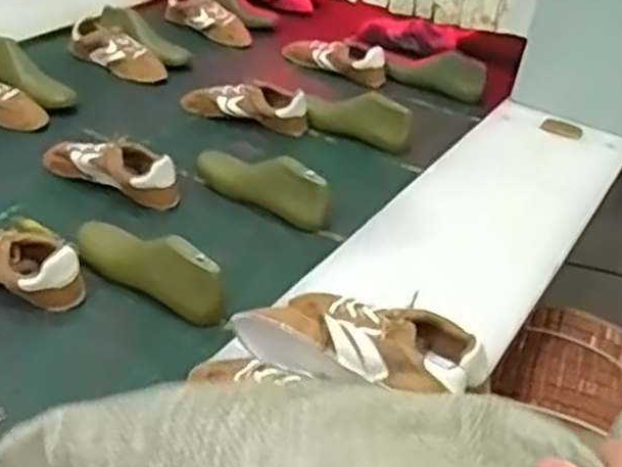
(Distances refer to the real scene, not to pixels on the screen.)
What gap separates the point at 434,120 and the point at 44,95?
0.717 meters

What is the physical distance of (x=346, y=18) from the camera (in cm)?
187.6

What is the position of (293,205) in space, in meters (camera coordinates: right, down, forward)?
(-0.025, -0.040, 1.159)

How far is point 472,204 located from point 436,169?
0.119 m

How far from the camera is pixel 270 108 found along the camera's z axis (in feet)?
4.603

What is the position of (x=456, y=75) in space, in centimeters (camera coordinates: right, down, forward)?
(28.8, -31.5, 161.3)

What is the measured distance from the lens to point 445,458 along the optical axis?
417mm

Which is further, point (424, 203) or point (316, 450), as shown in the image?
point (424, 203)

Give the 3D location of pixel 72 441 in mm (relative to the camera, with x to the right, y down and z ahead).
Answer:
(-139, 121, 458)

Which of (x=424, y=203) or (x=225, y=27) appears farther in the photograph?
(x=225, y=27)

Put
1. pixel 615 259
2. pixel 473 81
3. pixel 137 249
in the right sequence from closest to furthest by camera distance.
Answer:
pixel 137 249
pixel 473 81
pixel 615 259

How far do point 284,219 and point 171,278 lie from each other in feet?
0.885

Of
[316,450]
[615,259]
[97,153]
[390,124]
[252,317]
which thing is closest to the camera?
[316,450]

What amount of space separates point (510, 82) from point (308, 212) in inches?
24.47

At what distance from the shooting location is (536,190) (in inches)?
49.79

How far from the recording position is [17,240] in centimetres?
95.7

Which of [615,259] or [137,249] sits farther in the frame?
[615,259]

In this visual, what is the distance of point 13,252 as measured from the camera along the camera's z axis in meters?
0.945

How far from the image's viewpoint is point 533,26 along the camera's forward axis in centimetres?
149.7

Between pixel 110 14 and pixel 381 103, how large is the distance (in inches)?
23.85

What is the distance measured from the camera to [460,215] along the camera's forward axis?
1.147 m

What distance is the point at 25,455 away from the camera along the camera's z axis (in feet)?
1.518

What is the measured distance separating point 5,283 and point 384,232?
1.599 feet
